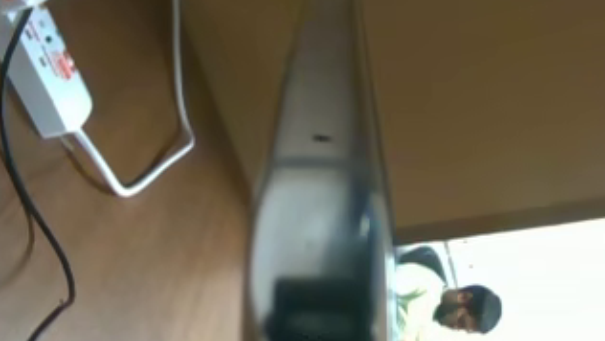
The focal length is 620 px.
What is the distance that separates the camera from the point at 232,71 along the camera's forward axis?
2.970ft

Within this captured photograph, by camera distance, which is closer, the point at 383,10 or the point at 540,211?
the point at 383,10

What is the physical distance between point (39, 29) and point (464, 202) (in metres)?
0.646

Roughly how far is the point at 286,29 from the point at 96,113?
13.34 inches

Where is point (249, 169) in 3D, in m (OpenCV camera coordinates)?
(-0.081, -0.001, 0.984)

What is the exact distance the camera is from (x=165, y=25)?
32.35 inches

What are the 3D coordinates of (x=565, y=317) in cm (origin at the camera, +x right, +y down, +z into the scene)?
(124.5, 69.2, 285.0)

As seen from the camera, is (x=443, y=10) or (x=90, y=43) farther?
(x=443, y=10)

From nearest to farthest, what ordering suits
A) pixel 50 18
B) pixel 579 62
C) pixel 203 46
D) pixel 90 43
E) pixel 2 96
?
pixel 2 96, pixel 50 18, pixel 90 43, pixel 579 62, pixel 203 46

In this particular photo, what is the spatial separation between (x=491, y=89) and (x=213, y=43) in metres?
0.393

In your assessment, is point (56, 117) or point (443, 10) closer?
point (56, 117)

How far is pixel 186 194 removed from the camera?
29.91 inches

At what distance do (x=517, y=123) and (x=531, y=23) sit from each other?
140 millimetres

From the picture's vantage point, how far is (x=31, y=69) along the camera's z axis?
19.26 inches

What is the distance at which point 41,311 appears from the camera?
464mm

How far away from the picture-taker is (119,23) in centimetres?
69.8

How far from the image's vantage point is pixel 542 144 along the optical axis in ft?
2.849

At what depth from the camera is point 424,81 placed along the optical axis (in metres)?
0.857

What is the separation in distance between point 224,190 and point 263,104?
13.8cm

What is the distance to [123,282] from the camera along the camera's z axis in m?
0.582

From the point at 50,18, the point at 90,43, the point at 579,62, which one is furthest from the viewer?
the point at 579,62

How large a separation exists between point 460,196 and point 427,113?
144mm

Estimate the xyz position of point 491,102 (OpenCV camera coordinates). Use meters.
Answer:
(0.263, -0.094, 0.853)
